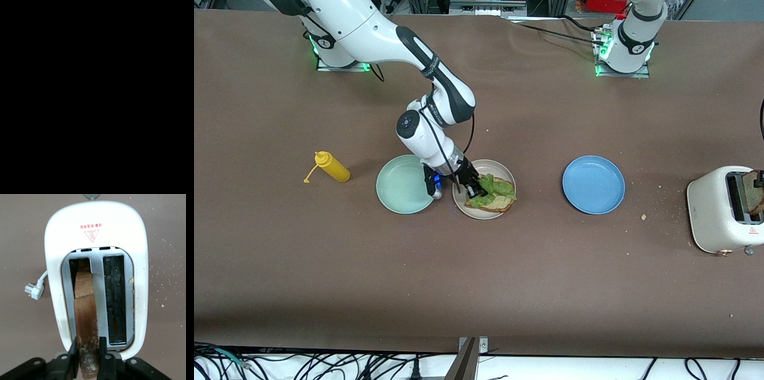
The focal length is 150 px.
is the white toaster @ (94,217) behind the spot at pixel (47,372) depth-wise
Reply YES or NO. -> YES
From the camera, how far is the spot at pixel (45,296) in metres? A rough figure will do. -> 0.37 m
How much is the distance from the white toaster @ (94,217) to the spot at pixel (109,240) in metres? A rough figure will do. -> 0.03 m
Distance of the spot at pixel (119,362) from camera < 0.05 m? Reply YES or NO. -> NO
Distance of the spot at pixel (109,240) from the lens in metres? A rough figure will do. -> 0.17 m
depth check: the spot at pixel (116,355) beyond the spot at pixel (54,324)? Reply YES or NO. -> NO
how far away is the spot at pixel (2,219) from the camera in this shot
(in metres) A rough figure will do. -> 0.32 m
